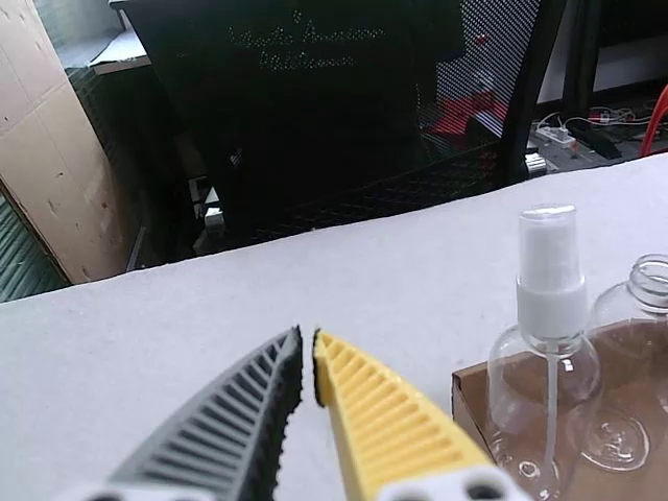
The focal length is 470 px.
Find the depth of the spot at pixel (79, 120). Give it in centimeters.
That's 104.8 centimeters.
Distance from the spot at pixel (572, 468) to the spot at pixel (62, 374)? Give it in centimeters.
Looks like 32.2 centimeters.
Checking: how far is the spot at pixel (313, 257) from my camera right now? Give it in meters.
Somewhere near 0.404 meters.
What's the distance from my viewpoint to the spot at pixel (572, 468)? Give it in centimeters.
21.5 centimeters from the camera.
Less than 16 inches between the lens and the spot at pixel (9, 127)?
No.
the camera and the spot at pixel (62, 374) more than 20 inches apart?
No.
